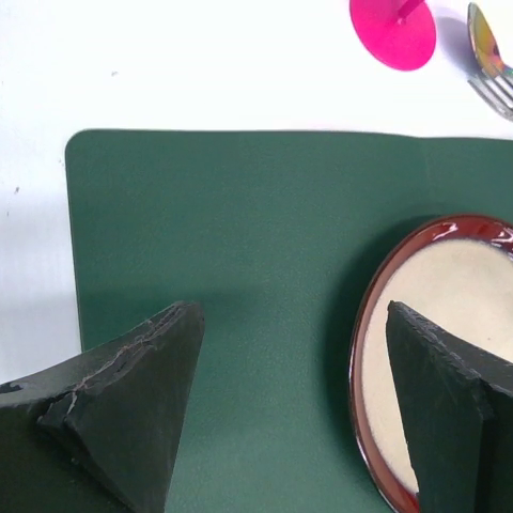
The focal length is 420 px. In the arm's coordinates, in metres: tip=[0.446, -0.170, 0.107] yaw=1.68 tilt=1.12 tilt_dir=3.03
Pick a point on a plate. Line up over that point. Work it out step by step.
Plate: at (472, 237)
Where the gripper would land: (228, 321)
Gap right in the image ≈ 0.163 m
Gap up in the image ≈ 0.061 m
Image right, in the arm's axes = (cos(yaw), sin(yaw)) = (cos(1.68), sin(1.68)) = (-0.109, 0.994)
Image up, in the arm's axes = (-sin(yaw), cos(yaw)) = (-0.994, -0.109)
Move = gap right × image right + gap up × image up = 0.163 × (-0.109, 0.994) + 0.061 × (-0.994, -0.109) = (-0.078, 0.155) m
Goal = tip + move = (0.446, -0.170) + (-0.078, 0.155) = (0.368, -0.015) m
Distance to move = √((-0.078)² + 0.155²) = 0.174 m
Already lined up (within 0.02 m)? 0.174 ≥ 0.02, so no
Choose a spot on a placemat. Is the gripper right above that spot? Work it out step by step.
Placemat: at (265, 227)
Where the gripper would land: (228, 321)
Gap right in the image ≈ 0.019 m
Gap up in the image ≈ 0.054 m
Image right, in the arm's axes = (cos(yaw), sin(yaw)) = (cos(1.68), sin(1.68)) = (-0.109, 0.994)
Image up, in the arm's axes = (-sin(yaw), cos(yaw)) = (-0.994, -0.109)
Move = gap right × image right + gap up × image up = 0.019 × (-0.109, 0.994) + 0.054 × (-0.994, -0.109) = (-0.056, 0.013) m
Goal = tip + move = (0.446, -0.170) + (-0.056, 0.013) = (0.390, -0.157) m
Distance to move = √((-0.056)² + 0.013²) = 0.057 m
Lined up (within 0.02 m)? 0.057 ≥ 0.02, so no
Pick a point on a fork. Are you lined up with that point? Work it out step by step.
Fork: at (506, 98)
Where the gripper would land: (228, 321)
Gap right in the image ≈ 0.222 m
Gap up in the image ≈ 0.186 m
Image right, in the arm's axes = (cos(yaw), sin(yaw)) = (cos(1.68), sin(1.68)) = (-0.109, 0.994)
Image up, in the arm's axes = (-sin(yaw), cos(yaw)) = (-0.994, -0.109)
Move = gap right × image right + gap up × image up = 0.222 × (-0.109, 0.994) + 0.186 × (-0.994, -0.109) = (-0.209, 0.200) m
Goal = tip + move = (0.446, -0.170) + (-0.209, 0.200) = (0.237, 0.030) m
Distance to move = √((-0.209)² + 0.200²) = 0.289 m
Lined up (within 0.02 m)? 0.289 ≥ 0.02, so no
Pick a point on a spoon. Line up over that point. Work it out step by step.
Spoon: at (484, 43)
Where the gripper would land: (228, 321)
Gap right in the image ≈ 0.182 m
Gap up in the image ≈ 0.212 m
Image right, in the arm's axes = (cos(yaw), sin(yaw)) = (cos(1.68), sin(1.68)) = (-0.109, 0.994)
Image up, in the arm's axes = (-sin(yaw), cos(yaw)) = (-0.994, -0.109)
Move = gap right × image right + gap up × image up = 0.182 × (-0.109, 0.994) + 0.212 × (-0.994, -0.109) = (-0.231, 0.158) m
Goal = tip + move = (0.446, -0.170) + (-0.231, 0.158) = (0.215, -0.012) m
Distance to move = √((-0.231)² + 0.158²) = 0.280 m
Already lined up (within 0.02 m)? 0.280 ≥ 0.02, so no
